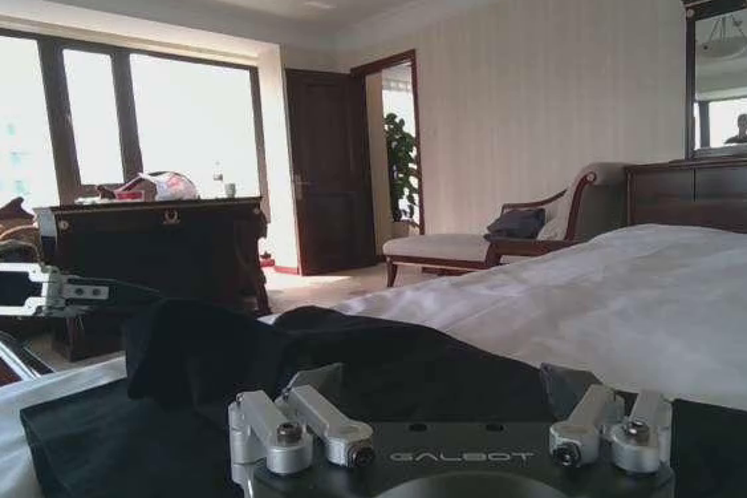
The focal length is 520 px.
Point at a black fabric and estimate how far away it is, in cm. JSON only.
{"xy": [518, 225], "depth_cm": 364.5}
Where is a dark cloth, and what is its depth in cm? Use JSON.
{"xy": [142, 497], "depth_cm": 31.8}
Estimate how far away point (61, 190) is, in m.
4.70
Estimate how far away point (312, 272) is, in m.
5.24
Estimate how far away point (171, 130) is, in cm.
526.3
